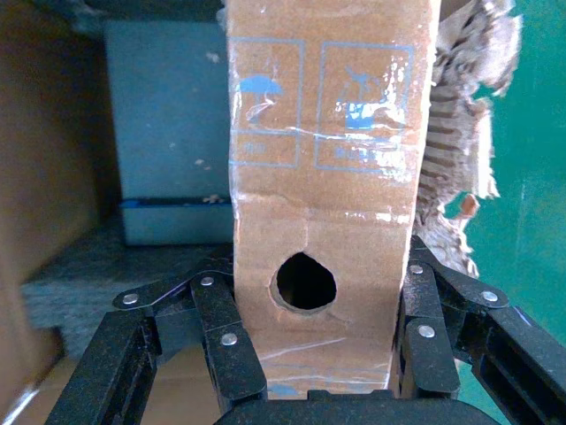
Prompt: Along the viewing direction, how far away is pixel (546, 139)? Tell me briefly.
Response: The camera is separated from pixel (546, 139) by 34.8 cm.

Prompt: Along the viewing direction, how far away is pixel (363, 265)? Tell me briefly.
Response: The camera is separated from pixel (363, 265) by 10.8 cm.

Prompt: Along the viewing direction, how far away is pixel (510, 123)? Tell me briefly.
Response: The camera is separated from pixel (510, 123) by 34.1 cm.

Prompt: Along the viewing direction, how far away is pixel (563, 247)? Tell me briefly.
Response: The camera is separated from pixel (563, 247) by 38.8 cm.

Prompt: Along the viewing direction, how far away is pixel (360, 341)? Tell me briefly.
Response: The camera is separated from pixel (360, 341) by 11.5 cm.

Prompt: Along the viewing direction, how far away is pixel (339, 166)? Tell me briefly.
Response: The camera is separated from pixel (339, 166) by 10.1 cm.

